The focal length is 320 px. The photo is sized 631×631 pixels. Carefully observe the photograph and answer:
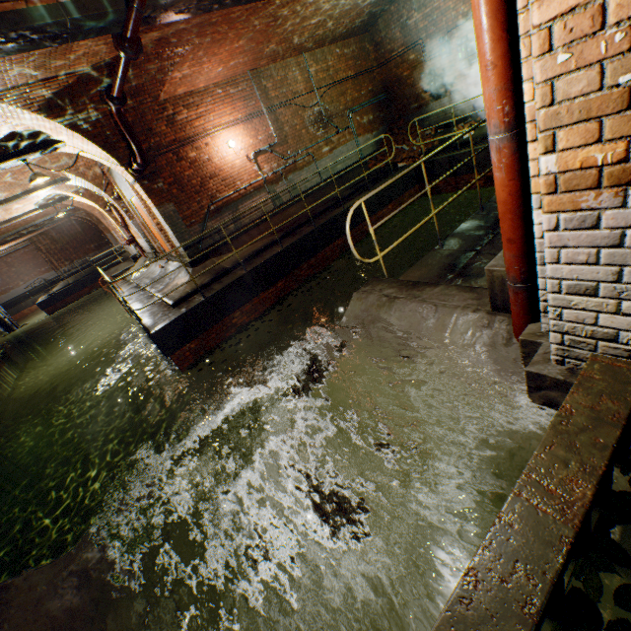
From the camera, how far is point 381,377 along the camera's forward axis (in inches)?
124

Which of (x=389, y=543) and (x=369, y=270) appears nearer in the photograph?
(x=389, y=543)

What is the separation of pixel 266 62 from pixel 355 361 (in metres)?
10.4

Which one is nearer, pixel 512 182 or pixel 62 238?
pixel 512 182

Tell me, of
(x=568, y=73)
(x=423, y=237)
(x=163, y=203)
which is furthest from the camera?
(x=423, y=237)

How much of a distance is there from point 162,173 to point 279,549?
933cm

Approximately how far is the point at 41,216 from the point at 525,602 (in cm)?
2484

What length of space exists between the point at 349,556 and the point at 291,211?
1017 cm

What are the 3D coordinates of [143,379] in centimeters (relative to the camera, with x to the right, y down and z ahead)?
(-956, 353, 1753)

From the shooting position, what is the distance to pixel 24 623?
2.21m

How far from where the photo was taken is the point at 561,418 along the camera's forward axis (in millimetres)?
1569

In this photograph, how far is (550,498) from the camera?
1.32 meters

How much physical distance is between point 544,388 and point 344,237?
331 inches

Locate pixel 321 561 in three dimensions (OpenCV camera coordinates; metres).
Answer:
(0.04, 1.68, 2.15)

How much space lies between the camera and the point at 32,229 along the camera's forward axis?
71.5ft

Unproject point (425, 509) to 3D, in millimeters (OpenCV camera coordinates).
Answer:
(753, 1328, 2162)

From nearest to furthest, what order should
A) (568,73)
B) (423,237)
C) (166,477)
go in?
(568,73) → (166,477) → (423,237)

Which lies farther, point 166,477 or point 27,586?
point 166,477

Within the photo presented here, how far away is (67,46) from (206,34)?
3.09 meters

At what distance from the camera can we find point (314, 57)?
1070cm

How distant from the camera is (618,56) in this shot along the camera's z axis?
3.63 ft

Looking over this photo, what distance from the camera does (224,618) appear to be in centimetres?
199

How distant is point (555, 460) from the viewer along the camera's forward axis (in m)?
1.43
